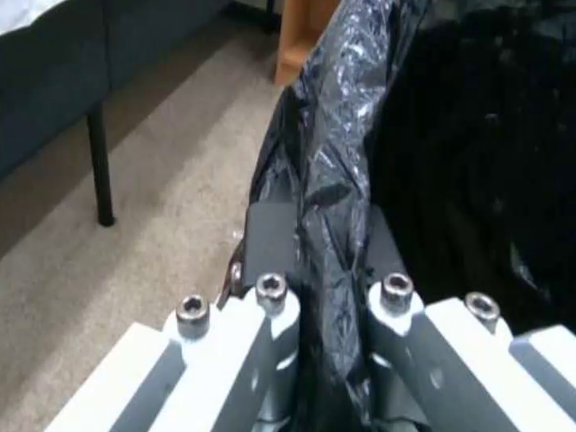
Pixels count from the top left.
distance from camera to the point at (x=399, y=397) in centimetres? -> About 8.9 centimetres
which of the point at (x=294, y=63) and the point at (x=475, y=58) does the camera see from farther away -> The point at (x=294, y=63)
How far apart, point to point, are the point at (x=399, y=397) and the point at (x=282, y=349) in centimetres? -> About 2.7 centimetres
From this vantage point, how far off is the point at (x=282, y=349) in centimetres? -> About 8.9 centimetres
